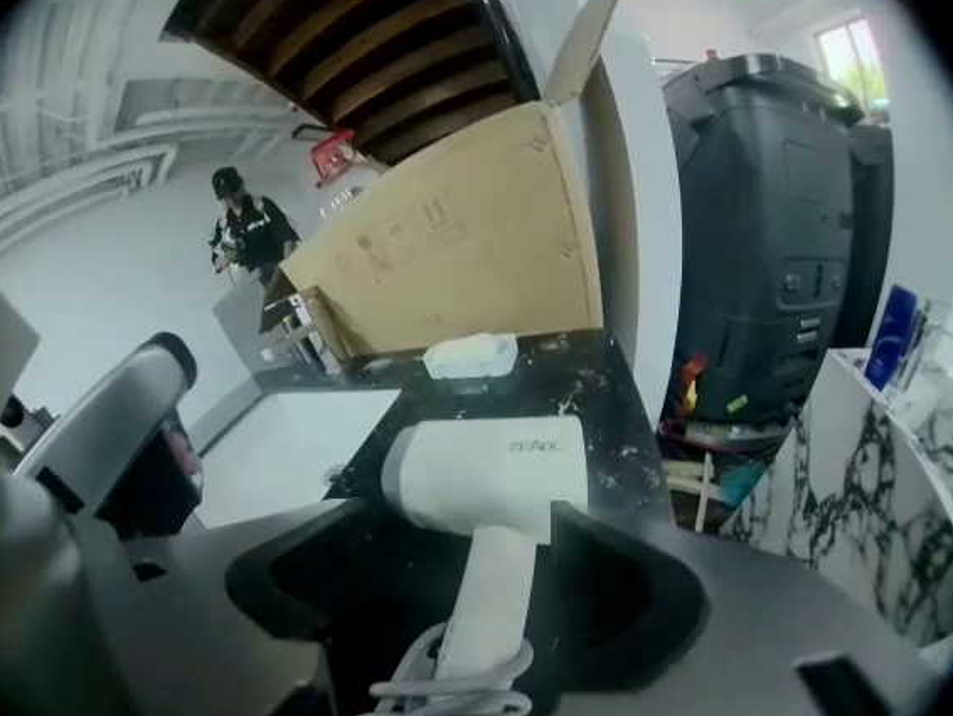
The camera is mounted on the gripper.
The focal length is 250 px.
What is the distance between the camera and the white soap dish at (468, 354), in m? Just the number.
0.329
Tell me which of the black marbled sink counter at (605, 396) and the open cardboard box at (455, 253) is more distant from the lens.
open cardboard box
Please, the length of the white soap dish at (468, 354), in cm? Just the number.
13.0
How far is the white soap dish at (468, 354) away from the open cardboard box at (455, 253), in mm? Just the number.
138
